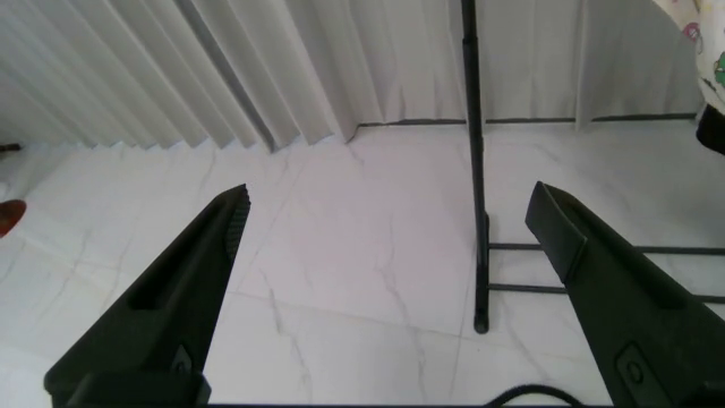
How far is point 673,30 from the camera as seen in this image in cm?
111.7

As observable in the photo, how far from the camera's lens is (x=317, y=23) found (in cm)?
137.2

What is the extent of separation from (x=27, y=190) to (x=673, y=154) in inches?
128.36

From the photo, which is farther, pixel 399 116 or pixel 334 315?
pixel 399 116

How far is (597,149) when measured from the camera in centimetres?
131.8

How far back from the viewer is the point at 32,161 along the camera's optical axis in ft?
8.025

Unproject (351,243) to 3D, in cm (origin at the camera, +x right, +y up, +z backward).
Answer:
(-2.8, -13.5, -134.7)

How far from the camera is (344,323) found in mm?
1161

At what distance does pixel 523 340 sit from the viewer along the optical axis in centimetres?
99.2

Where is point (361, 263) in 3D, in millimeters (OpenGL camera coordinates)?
(9, -200, -1285)

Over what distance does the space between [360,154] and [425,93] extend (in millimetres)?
375

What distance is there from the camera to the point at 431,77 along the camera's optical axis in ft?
4.795

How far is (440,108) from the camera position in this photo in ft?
5.103

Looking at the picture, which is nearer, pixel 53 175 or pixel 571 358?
pixel 571 358

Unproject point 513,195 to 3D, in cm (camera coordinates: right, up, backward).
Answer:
(54.6, 3.8, -129.4)

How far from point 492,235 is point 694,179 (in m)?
0.650

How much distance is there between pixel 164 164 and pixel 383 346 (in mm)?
1581

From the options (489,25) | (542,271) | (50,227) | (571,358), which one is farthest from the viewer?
(50,227)

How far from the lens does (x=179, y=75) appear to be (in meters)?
1.638

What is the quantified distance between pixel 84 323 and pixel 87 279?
0.249m

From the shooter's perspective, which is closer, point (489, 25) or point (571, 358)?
point (571, 358)

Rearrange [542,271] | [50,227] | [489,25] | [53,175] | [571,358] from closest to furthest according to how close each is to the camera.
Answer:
[571,358], [542,271], [489,25], [50,227], [53,175]

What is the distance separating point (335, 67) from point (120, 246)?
1.275m
